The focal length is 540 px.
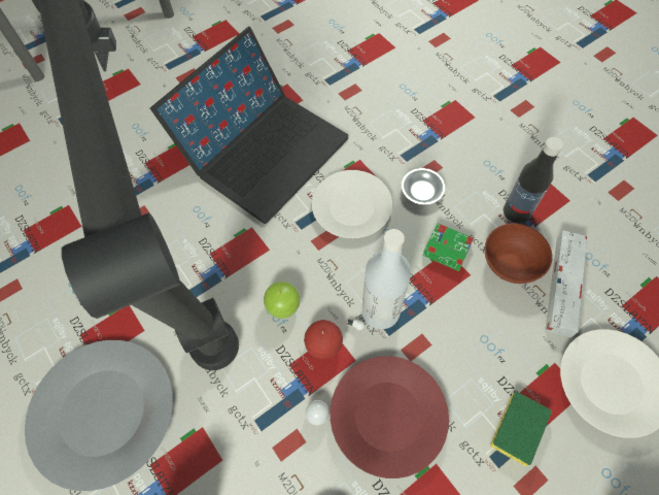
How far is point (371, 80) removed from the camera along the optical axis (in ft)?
4.424

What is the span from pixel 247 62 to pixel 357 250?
1.634 feet

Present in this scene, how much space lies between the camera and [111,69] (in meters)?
1.384

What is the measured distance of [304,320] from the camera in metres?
1.058

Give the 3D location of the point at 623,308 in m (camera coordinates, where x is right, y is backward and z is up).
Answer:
(0.577, -1.057, -0.120)

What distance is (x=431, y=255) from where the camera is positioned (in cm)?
109.9

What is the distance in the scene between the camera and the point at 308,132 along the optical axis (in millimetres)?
1261

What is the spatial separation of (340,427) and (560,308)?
0.471 metres

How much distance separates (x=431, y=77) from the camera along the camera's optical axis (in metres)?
1.350

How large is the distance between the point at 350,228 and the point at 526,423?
50.2 centimetres

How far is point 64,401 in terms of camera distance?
3.243 feet

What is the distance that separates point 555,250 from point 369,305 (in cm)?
43.6

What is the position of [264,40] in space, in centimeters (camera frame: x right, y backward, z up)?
(-17.4, -142.2, 54.8)

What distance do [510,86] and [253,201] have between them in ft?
2.298

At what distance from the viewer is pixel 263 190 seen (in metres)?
1.188

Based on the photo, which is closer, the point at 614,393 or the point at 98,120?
the point at 98,120

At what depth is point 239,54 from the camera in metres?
1.195

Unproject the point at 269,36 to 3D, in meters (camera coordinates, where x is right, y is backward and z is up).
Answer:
(-0.161, -1.429, 0.562)

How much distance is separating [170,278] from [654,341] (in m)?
0.955
